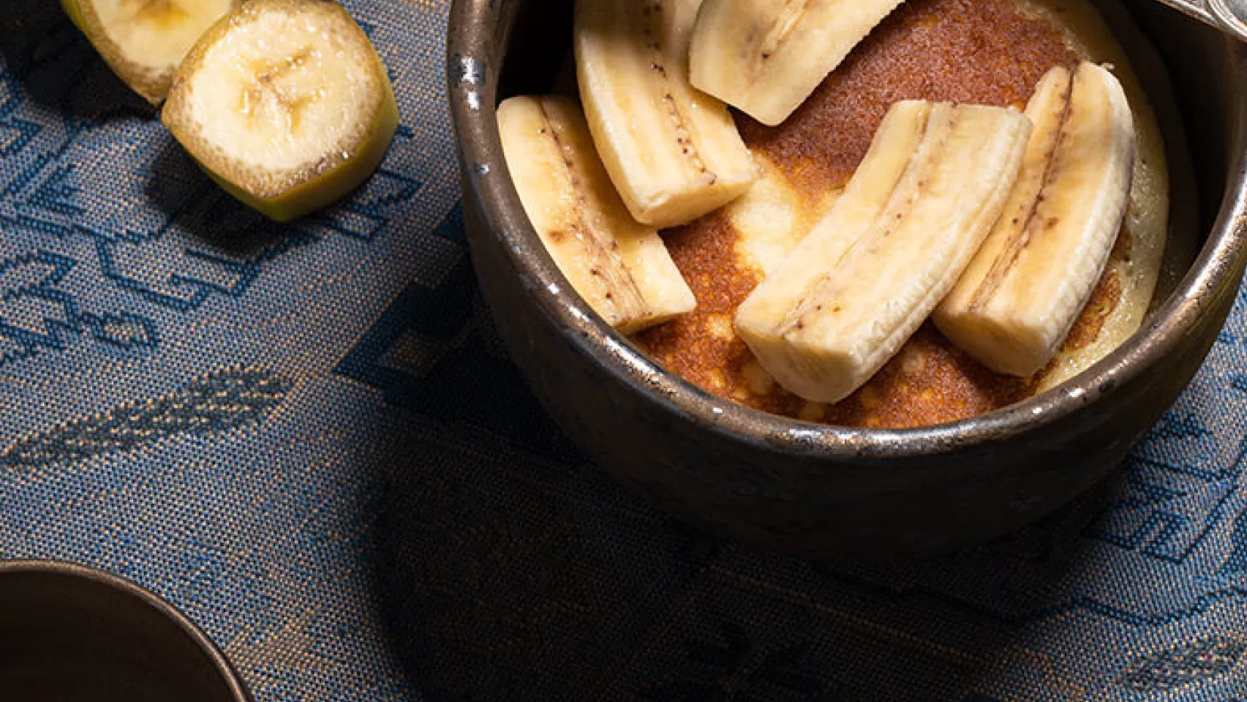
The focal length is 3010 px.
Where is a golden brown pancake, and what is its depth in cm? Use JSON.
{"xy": [834, 134], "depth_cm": 45.4}
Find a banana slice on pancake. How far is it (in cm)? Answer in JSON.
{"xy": [651, 67], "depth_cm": 44.2}
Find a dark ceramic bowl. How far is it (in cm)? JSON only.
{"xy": [874, 471], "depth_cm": 40.2}
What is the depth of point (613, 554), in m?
0.465
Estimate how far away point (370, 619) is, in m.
0.460
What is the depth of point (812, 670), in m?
0.461
